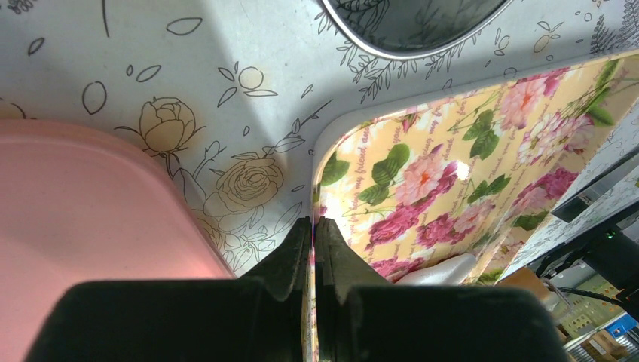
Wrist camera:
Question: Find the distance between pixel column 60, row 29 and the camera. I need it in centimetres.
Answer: about 7.4 centimetres

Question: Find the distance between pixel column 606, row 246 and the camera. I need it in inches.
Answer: about 17.6 inches

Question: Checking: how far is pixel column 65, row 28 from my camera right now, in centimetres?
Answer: about 7.4 centimetres

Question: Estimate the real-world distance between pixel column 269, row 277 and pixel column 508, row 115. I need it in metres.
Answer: about 0.156 metres

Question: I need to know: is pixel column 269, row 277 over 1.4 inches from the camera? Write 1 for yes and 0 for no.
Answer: 1

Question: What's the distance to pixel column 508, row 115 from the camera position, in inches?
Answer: about 6.7 inches

